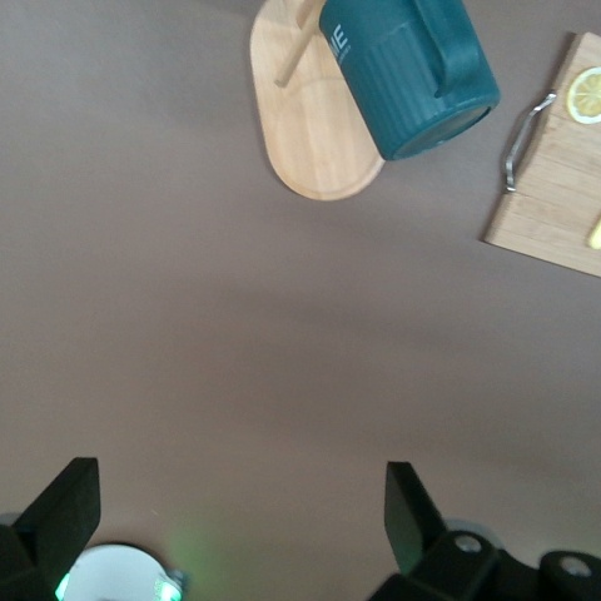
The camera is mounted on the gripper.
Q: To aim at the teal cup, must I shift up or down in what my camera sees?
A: up
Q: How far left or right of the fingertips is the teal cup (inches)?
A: right by 3.4
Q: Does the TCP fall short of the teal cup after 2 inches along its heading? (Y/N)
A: Y
